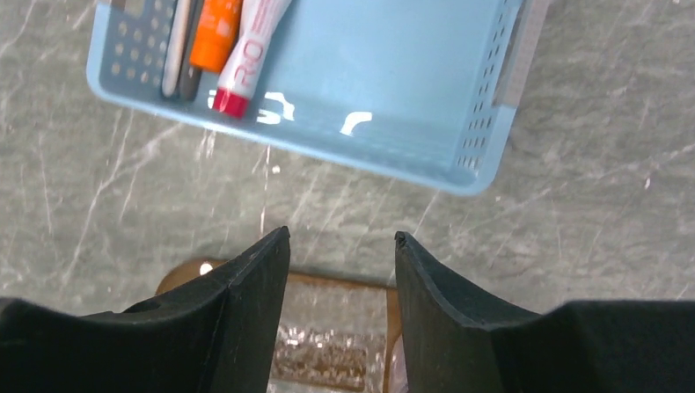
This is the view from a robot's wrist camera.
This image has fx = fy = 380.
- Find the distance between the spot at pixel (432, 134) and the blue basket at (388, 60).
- 76 mm
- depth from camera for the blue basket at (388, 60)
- 330 mm
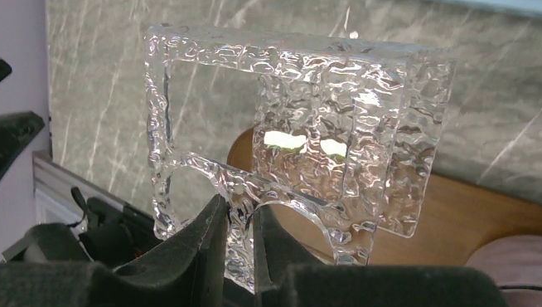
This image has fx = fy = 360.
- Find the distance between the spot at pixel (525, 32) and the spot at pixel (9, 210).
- 797 mm
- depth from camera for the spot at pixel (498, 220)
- 239 mm
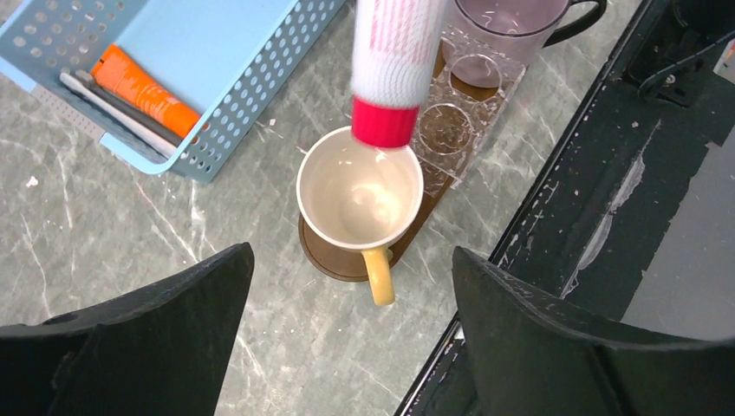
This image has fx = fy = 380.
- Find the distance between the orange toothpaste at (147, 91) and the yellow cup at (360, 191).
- 249 mm
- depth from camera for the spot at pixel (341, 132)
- 245 mm
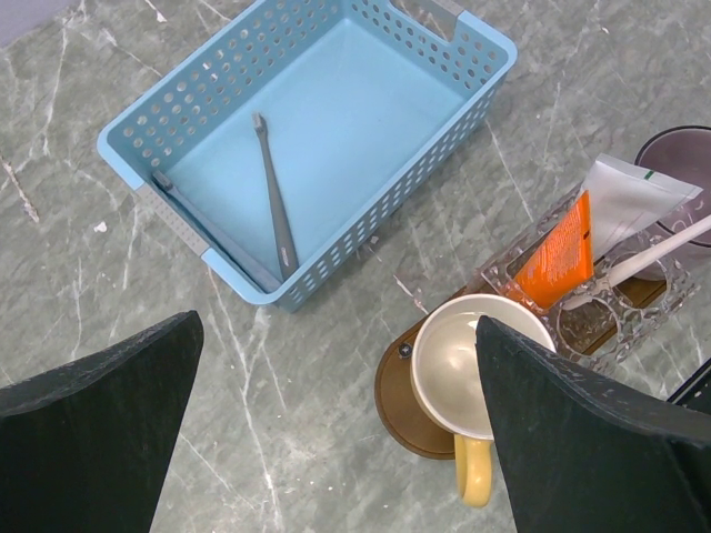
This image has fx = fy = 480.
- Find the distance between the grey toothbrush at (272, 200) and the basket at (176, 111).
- 114 mm
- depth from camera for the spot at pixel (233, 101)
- 470 mm
